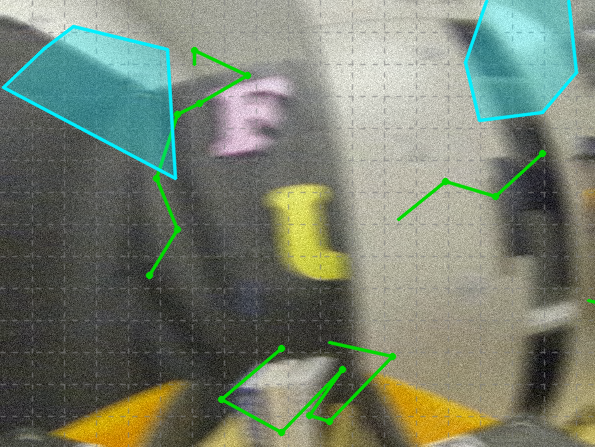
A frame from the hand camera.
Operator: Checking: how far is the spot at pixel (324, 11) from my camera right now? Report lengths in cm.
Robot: ~48.9 cm
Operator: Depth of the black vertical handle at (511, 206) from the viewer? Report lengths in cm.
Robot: ~34.0 cm
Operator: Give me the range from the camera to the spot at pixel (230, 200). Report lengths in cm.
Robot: ~102.7 cm
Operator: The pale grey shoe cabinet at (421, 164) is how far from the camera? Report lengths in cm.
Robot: ~41.4 cm
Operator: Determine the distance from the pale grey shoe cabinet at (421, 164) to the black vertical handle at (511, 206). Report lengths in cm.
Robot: ~14.3 cm
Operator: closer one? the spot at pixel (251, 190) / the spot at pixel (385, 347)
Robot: the spot at pixel (385, 347)
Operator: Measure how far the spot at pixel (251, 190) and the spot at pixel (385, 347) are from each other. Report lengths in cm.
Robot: ~75.4 cm
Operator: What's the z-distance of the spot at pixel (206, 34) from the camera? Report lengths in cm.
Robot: ~193.1 cm
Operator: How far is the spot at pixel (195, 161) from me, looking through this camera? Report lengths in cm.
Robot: ~106.2 cm
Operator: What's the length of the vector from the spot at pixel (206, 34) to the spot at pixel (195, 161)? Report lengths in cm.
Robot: ~165.7 cm
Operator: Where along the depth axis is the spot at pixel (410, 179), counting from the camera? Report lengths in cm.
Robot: ~41.5 cm
